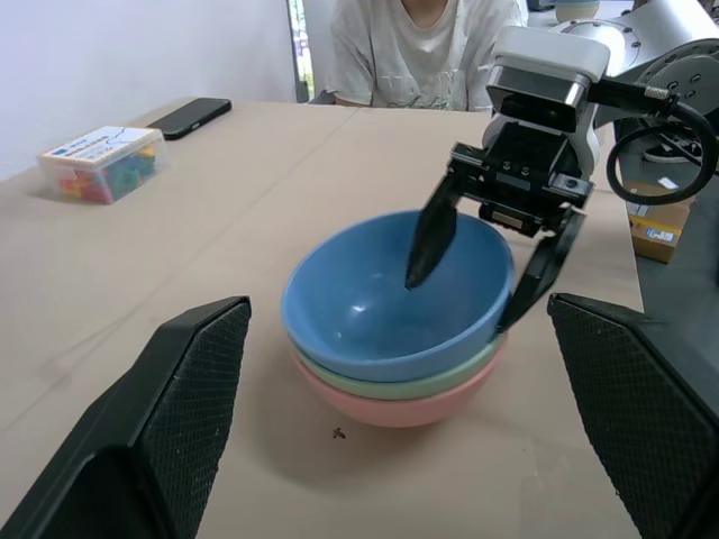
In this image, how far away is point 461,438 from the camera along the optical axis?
0.849 feet

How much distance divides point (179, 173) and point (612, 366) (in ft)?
2.076

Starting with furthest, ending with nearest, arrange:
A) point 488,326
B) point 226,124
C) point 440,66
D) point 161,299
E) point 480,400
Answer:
1. point 440,66
2. point 226,124
3. point 161,299
4. point 480,400
5. point 488,326

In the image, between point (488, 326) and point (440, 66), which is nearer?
point (488, 326)

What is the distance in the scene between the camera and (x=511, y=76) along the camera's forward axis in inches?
8.13

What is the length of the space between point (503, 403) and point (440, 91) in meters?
0.948

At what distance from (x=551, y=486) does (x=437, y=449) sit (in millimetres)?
62

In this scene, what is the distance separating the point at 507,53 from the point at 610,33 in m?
0.112

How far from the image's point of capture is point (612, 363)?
0.078 metres

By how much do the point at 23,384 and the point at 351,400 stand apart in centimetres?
26.5

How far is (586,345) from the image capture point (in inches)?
3.34

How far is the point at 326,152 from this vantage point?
639 millimetres

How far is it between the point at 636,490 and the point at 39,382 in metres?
0.385

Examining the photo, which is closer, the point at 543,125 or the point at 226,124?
the point at 543,125

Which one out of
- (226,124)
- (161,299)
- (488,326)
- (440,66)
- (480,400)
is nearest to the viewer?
(488,326)

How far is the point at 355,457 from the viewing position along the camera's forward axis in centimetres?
25.6

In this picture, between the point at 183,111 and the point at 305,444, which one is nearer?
the point at 305,444

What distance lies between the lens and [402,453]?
25.5cm

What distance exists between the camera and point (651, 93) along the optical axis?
19.6 cm

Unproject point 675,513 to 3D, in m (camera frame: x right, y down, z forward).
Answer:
(0.045, 0.034, 0.063)

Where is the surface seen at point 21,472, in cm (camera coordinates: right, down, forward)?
(-20.6, 12.3, 27.1)

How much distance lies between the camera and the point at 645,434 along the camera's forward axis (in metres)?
0.069

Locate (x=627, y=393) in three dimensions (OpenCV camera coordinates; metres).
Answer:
(0.045, 0.020, 0.074)
